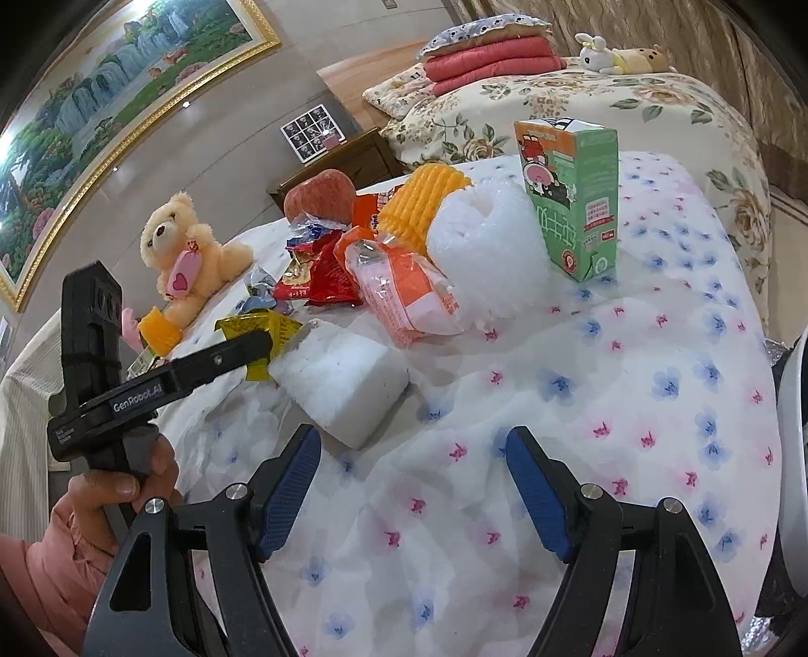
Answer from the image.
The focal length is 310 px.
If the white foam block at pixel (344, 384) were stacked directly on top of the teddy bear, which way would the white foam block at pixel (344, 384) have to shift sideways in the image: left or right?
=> left
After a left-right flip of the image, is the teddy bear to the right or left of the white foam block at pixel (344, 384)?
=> right
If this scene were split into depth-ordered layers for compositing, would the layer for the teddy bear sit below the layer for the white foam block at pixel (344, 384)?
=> yes
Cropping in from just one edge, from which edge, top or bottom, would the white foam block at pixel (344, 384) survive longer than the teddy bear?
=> top
